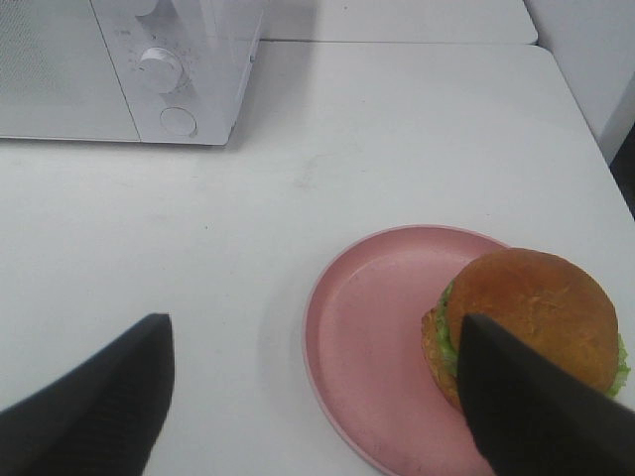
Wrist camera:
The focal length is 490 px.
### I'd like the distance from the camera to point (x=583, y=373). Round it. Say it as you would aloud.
Twenty-six centimetres.

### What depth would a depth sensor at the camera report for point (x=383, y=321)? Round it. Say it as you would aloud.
Thirty-nine centimetres.

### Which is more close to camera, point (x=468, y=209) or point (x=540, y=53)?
Point (x=468, y=209).

